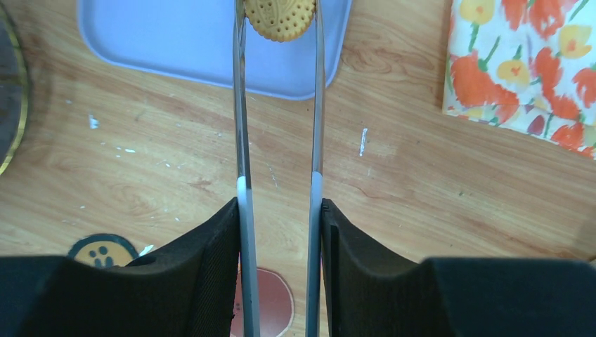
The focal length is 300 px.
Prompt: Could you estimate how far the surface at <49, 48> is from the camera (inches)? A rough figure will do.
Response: About 11 in.

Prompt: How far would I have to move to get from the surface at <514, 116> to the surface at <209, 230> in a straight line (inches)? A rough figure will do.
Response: About 11 in.

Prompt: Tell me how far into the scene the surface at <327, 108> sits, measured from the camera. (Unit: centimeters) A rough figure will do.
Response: About 27 cm.

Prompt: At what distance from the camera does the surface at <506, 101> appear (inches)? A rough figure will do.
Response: About 9 in.

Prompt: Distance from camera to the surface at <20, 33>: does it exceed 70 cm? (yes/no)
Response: No.

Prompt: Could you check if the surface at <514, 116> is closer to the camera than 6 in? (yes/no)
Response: No.

